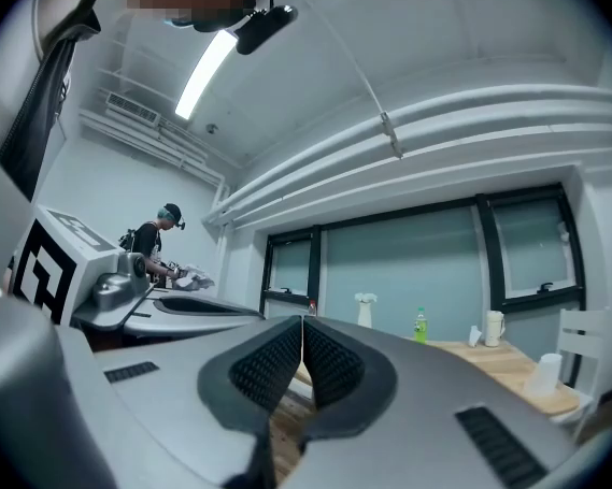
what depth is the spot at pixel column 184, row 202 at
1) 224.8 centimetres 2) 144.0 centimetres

1)

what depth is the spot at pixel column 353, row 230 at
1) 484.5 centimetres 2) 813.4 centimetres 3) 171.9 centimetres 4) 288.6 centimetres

3)

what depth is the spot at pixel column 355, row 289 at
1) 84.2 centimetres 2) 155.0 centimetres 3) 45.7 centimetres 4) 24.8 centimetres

2)

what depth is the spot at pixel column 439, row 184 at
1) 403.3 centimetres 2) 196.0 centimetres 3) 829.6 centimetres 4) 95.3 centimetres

4)

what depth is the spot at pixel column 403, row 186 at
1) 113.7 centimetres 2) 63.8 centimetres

1)

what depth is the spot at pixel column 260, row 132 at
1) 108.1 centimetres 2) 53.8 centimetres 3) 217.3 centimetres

3)

